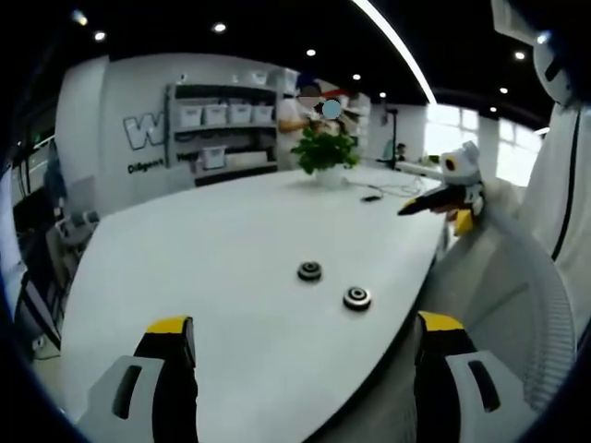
Looking at this photo, what's the depth of the spot at pixel (x=350, y=354)? Measure in mm. A rough figure will do. Return JSON.

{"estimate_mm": 200}

The spot at pixel (x=293, y=245) and the spot at pixel (x=291, y=300): which one is nearer to the camera? Return JSON.

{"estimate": "spot at pixel (x=291, y=300)"}

The spot at pixel (x=218, y=373) is how far from the spot at pixel (x=293, y=245)? Measure in mm. A rough figure will do. Return JSON.

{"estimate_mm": 325}

Distance between the spot at pixel (x=223, y=311) and the spot at pixel (x=350, y=354) please
Measure in mm. A rough figure will do. Return JSON.

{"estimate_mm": 192}

Depth reading at the spot at pixel (x=139, y=273)? Measure in mm. A rough figure will do. Return JSON.

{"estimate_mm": 313}

Depth estimate for the spot at pixel (x=223, y=311), please. Measure in mm. A rough figure will do. Return JSON.

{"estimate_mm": 262}

